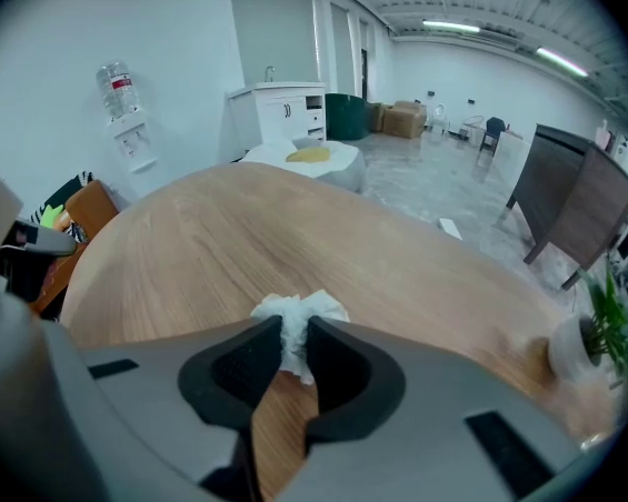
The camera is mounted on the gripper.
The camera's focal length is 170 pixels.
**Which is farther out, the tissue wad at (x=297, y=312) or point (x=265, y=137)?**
point (x=265, y=137)

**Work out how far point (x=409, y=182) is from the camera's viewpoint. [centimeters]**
122.1 centimeters

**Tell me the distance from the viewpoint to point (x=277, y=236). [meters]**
0.182 meters

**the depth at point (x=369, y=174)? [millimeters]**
1324 millimeters

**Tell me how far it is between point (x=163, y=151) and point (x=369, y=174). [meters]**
1.830 meters

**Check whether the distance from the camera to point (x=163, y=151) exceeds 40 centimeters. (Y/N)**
Y

